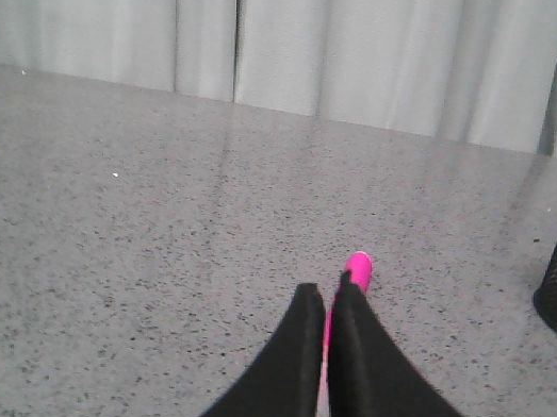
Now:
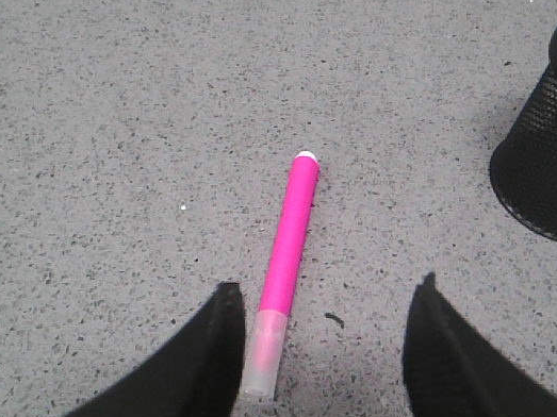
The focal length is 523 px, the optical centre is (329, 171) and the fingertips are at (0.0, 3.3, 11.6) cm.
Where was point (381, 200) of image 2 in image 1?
[431, 305]
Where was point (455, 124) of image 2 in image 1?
[495, 269]
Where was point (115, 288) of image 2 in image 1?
[170, 320]
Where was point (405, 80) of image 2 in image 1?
[445, 235]
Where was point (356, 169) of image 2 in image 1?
[405, 281]
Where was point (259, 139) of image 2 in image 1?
[316, 248]
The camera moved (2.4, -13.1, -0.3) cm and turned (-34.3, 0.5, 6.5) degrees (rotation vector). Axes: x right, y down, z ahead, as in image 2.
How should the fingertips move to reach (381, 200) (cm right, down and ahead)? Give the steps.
In image 1: (431, 305)
Lens distortion: small
Corrected for the turn = (431, 305) rotated by (34.3, -0.5, -6.5) degrees = (426, -31)
Disparity in y = -31 - 200 = -231 px
Pixels from centre = -31 - 171 = -202 px
Depth = (focal length × move down - pixels from centre × move ahead) / disparity = (523 × (-13.1) - (-202) × (-0.3)) / (-231) = (-6851.3 - 60.6) / (-231) = -6911.9 / (-231) = 29.9 cm
Right of the camera = (x - centre x) × depth / focal length = (381 - 329) × 29.9 / 523 = 3.0 cm
Down from the camera = (y - centre y) × depth / focal length = (200 - 171) × 29.9 / 523 = 1.7 cm
From the fingertips = (right, down, depth) - fingertips = (3.0, 1.7, 29.9) - (0.0, 3.3, 11.6) = (3.0, -1.6, 18.3) cm
Would closing now pinch that exact spot? no
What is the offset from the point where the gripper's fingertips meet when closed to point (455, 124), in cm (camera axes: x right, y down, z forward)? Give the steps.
In image 1: (495, 269)
Lens distortion: small
Corrected for the turn = (495, 269) rotated by (34.3, -0.5, -6.5) degrees = (495, -80)
Disparity in y = -80 - 124 = -204 px
Pixels from centre = -80 - 171 = -251 px
Depth = (focal length × move down - pixels from centre × move ahead) / disparity = (523 × (-13.1) - (-251) × (-0.3)) / (-204) = (-6851.3 - 75.3) / (-204) = -6926.6 / (-204) = 34.0 cm
Right of the camera = (x - centre x) × depth / focal length = (455 - 329) × 34.0 / 523 = 8.2 cm
Down from the camera = (y - centre y) × depth / focal length = (124 - 171) × 34.0 / 523 = -3.1 cm
From the fingertips = (right, down, depth) - fingertips = (8.2, -3.1, 34.0) - (0.0, 3.3, 11.6) = (8.2, -6.4, 22.4) cm
Would closing now pinch that exact spot? no
